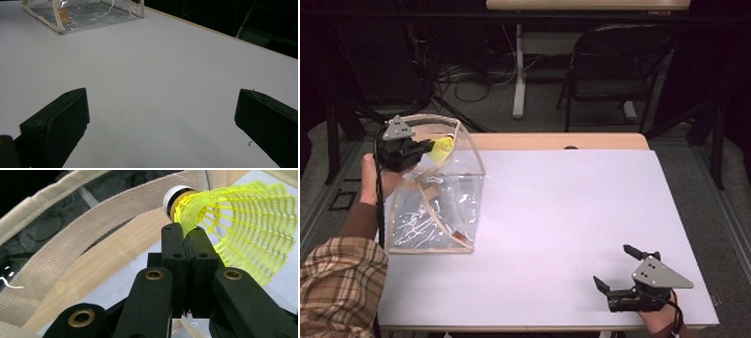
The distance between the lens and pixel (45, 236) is sixty-one inches.
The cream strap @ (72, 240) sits seven inches from the camera.
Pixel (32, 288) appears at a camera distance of six inches.
